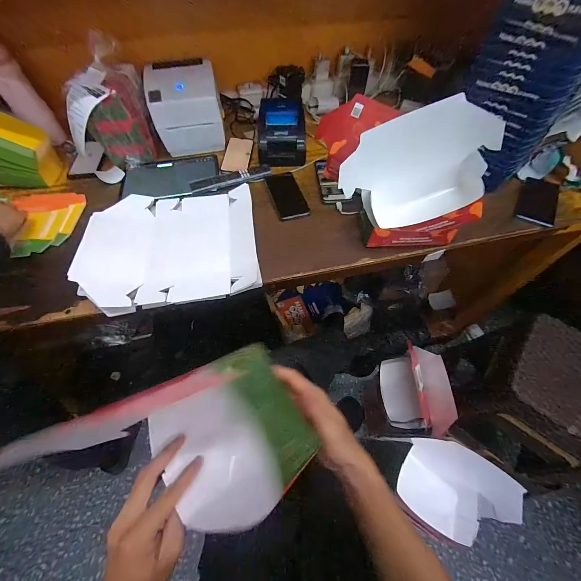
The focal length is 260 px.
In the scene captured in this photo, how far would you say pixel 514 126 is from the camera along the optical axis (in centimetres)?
54.7

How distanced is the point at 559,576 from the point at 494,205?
124.3 centimetres

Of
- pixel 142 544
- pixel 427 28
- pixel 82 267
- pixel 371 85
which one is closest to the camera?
pixel 142 544

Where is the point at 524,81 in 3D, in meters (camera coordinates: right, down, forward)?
(0.445, -0.398, 0.498)

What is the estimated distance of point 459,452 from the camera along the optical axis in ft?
2.25

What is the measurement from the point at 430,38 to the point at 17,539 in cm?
208.5

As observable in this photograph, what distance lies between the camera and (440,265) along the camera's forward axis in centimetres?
115.7

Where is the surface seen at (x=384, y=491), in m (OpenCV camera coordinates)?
(0.112, 0.239, 0.320)

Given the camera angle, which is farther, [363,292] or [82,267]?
[363,292]

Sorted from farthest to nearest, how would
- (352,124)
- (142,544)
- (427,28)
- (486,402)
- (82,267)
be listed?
(486,402) → (427,28) → (352,124) → (82,267) → (142,544)

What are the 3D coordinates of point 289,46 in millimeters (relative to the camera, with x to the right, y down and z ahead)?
(-4, -805, 853)

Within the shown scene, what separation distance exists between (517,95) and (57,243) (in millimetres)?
1003

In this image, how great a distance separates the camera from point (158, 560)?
0.27 metres

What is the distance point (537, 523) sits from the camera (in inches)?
37.86

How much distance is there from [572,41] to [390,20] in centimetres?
54.2

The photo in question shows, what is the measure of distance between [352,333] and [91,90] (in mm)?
1030

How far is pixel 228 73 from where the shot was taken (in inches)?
37.19

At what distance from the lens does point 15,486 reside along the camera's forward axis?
38.52 inches

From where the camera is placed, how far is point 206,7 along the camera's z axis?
79.9cm

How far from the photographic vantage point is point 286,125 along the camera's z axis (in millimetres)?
684

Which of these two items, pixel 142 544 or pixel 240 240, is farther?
pixel 240 240

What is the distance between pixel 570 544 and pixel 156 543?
4.683 feet

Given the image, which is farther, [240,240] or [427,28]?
[427,28]
